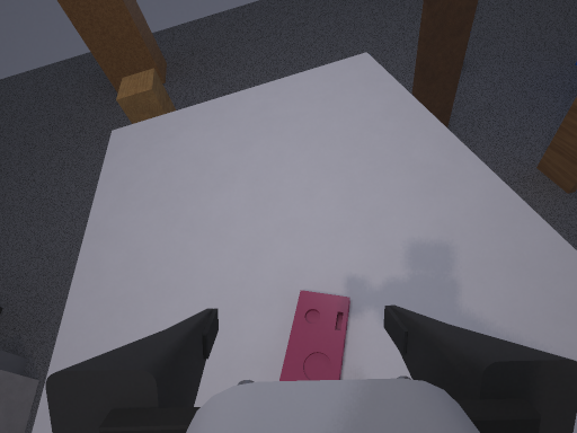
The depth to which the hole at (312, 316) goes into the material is 6 millimeters.
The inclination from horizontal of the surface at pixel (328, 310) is 0°.
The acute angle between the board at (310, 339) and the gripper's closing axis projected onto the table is 75°.
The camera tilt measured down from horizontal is 49°.
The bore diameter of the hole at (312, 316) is 20 millimeters.
